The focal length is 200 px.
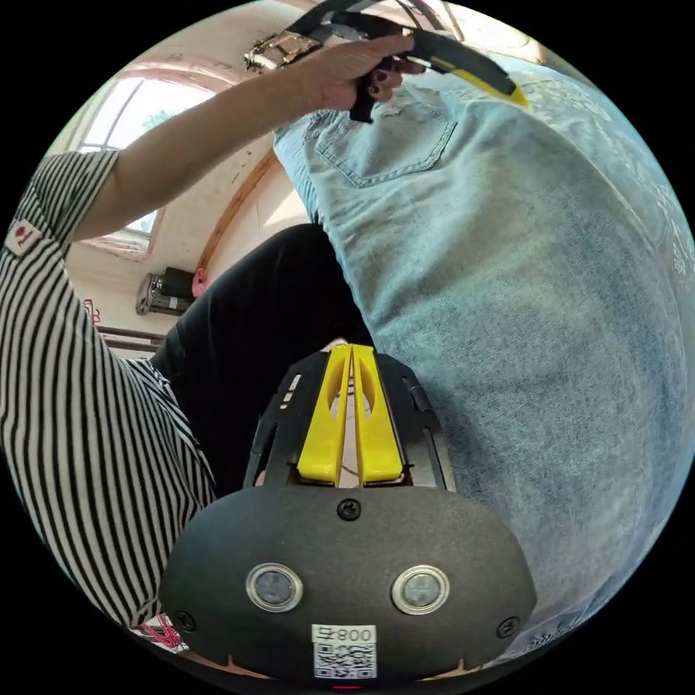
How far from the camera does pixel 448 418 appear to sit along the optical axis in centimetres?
16.0

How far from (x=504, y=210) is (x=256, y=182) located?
359.1 cm

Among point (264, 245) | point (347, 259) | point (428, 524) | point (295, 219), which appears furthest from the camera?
point (295, 219)

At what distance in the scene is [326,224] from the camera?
0.784ft

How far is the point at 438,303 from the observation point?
17.1 centimetres

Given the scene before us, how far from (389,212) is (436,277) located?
10.5 centimetres

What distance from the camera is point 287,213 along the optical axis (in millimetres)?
1480

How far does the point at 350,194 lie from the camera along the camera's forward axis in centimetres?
23.3

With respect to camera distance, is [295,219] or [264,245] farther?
[295,219]

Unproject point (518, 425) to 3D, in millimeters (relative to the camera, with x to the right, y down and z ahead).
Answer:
(139, 59, 125)

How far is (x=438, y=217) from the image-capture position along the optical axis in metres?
0.17

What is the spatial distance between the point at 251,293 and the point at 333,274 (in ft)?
0.41

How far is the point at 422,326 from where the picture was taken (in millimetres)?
176

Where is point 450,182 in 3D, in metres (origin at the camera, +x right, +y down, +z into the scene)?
(0.117, -0.197, 0.167)

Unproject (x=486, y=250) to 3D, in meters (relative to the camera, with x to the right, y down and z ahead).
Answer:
(0.127, -0.095, 0.148)

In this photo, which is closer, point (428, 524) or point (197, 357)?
point (428, 524)

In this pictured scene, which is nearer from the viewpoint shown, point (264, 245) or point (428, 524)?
point (428, 524)

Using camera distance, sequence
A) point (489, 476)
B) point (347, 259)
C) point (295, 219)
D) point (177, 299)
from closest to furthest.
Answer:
point (489, 476) → point (347, 259) → point (295, 219) → point (177, 299)

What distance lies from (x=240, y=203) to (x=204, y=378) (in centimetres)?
369.0

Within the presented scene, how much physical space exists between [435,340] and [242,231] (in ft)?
9.60

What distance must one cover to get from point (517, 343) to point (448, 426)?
0.304 feet

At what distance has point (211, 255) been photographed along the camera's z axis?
304.1 cm

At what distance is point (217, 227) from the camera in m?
2.72
